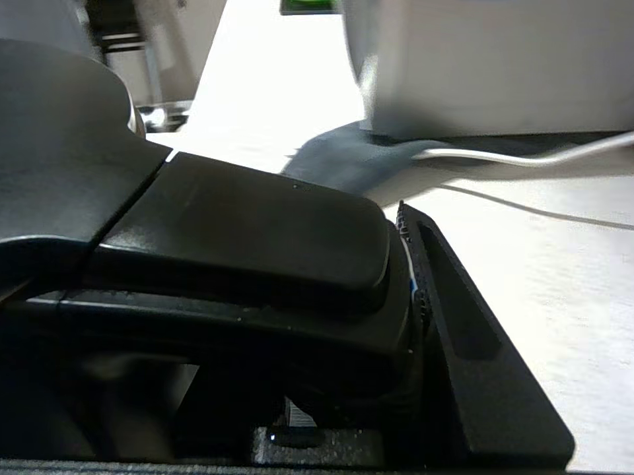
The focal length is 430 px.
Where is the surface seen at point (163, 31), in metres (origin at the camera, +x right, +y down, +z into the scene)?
(-0.493, -0.659, 1.359)

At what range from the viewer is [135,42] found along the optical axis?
4.282ft

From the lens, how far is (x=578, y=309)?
1.246 feet

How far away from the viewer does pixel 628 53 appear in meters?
0.439

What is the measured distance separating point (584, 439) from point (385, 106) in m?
0.336

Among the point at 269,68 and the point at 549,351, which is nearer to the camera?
the point at 549,351

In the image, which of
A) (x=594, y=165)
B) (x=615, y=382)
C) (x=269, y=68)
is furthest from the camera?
(x=269, y=68)

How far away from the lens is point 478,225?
45.0 centimetres

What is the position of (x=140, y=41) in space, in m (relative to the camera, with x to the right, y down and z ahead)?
(-0.548, -0.609, 1.313)

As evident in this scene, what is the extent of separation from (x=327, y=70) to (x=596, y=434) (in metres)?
0.547

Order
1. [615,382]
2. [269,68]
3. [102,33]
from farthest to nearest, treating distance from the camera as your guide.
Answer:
[102,33] > [269,68] > [615,382]

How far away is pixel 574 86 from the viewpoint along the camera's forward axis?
1.484 feet

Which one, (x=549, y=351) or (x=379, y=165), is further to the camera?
(x=379, y=165)

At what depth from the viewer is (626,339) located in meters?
0.358

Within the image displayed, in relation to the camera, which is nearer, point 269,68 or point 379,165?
point 379,165

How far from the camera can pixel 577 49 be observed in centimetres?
41.6

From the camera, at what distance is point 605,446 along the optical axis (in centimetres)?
29.9

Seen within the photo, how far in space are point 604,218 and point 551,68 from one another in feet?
0.559

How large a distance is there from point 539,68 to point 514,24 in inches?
2.41

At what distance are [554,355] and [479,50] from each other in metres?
0.285

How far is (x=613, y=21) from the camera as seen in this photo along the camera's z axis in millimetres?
401

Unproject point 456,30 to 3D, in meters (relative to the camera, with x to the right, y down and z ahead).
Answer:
(0.127, -0.190, 0.389)

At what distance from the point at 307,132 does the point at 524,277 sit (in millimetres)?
297
